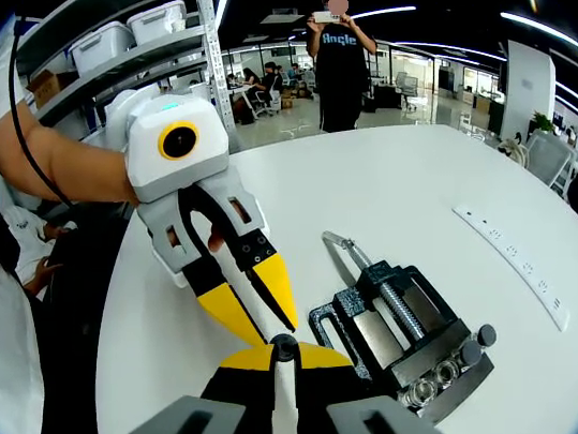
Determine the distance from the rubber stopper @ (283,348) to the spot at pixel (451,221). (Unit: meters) Roughly 0.325 m
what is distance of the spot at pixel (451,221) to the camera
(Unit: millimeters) Roughly 293 mm
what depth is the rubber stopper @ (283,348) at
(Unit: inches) Roughly 4.6 in
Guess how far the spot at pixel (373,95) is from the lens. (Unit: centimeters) Roughly 390.3 cm
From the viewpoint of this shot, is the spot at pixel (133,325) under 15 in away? Yes
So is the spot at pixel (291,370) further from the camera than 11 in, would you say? No
